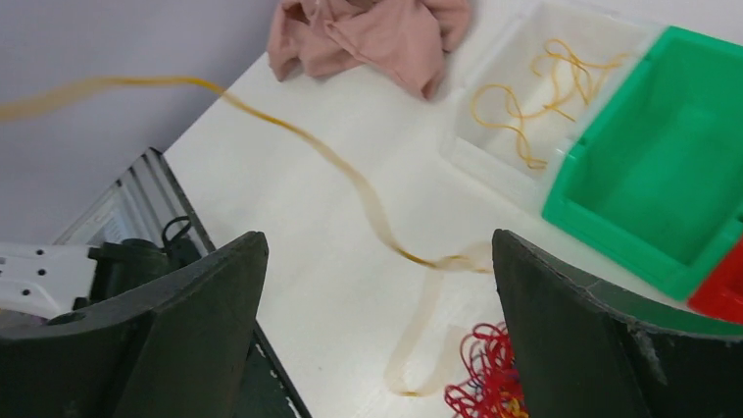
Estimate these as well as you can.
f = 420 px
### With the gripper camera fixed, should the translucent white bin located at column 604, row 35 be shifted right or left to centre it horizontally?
left

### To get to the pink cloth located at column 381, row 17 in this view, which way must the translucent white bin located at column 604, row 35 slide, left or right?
left

